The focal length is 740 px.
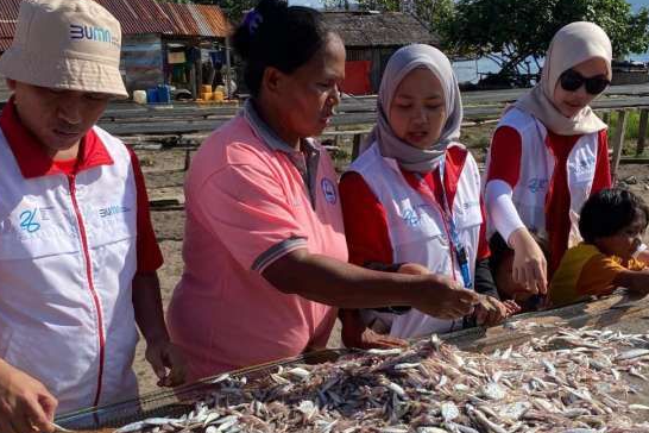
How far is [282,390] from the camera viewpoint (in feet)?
6.68

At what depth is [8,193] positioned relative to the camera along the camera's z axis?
183 centimetres

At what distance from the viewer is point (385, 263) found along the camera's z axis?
242cm

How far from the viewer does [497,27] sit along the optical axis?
101 ft

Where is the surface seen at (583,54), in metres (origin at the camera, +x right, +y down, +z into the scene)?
(1.11, -0.69, 3.20)

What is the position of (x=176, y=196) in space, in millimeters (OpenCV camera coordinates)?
(-2208, -293, 11024)

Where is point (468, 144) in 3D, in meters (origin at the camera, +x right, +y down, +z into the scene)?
(3.32, -1.65, 17.13)

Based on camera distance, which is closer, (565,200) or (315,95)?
(315,95)

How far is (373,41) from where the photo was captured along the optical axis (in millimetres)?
29684

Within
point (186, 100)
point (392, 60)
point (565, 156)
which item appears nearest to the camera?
point (392, 60)

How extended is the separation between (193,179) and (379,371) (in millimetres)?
778

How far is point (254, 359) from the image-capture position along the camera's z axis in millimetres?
2241

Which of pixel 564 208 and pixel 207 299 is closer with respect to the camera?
pixel 207 299

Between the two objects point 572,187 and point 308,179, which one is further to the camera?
point 572,187

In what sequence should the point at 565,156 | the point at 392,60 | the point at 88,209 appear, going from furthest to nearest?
the point at 565,156 → the point at 392,60 → the point at 88,209

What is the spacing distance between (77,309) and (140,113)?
11.5 metres

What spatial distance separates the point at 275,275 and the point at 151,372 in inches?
136

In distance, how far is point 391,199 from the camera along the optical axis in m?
2.47

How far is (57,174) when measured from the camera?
1.94 m

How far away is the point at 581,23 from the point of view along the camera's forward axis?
3.36 metres

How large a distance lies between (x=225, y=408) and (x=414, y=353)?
599 millimetres

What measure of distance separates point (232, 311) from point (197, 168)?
435 millimetres

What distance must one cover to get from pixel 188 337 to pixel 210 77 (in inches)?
1006
